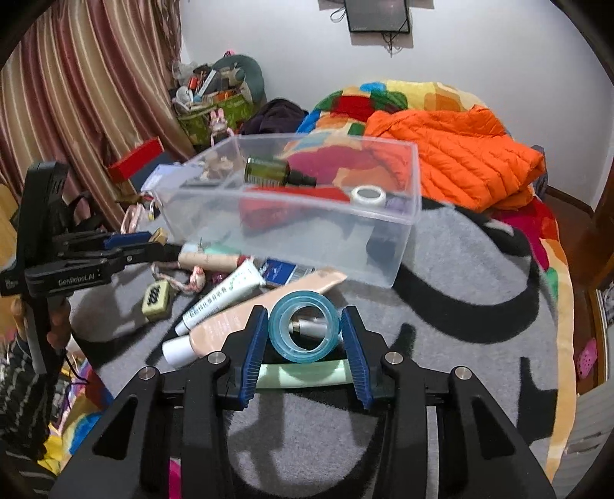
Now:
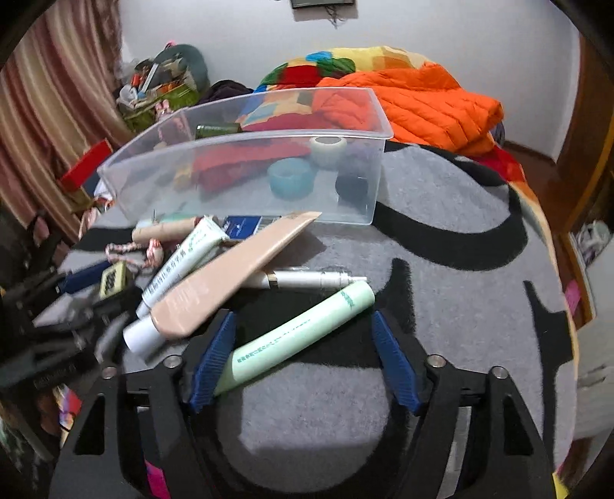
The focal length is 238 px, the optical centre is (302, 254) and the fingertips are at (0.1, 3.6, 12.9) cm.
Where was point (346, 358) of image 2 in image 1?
[342, 402]
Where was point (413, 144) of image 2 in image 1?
[449, 205]
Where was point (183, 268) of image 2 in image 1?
[222, 302]
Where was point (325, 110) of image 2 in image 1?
[374, 148]
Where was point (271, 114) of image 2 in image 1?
[321, 144]
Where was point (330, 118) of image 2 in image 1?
[378, 158]
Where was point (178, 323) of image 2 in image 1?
[211, 347]
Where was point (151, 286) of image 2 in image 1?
[192, 311]
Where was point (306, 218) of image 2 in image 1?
[334, 279]
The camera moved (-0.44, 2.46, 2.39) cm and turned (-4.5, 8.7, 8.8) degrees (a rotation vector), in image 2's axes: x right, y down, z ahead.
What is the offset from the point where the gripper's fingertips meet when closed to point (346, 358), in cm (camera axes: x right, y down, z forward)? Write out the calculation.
Same point in image 1: (342, 402)
Lens distortion: too large to triangulate
Depth ≈ 10.9 cm
Right of the camera ≈ 2.2 cm
Down from the camera ≈ 5.2 cm
From the fingertips = (right, down, depth) - fingertips = (2.2, 5.2, 10.9) - (0.1, 3.6, 12.9) = (2.1, 1.6, -2.0) cm
Would closing now pinch that exact spot? maybe
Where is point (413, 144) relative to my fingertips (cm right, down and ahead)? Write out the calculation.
Same point in image 1: (449, 205)
Lens distortion: too large to triangulate
Depth ≈ 22.8 cm
Right of the camera ≈ 12.7 cm
Down from the camera ≈ -12.5 cm
From the fingertips = (right, down, depth) - fingertips = (12.7, -12.5, 22.8) - (0.1, 3.6, 12.9) = (12.6, -16.1, 9.9) cm
Would closing now pinch that exact spot? no
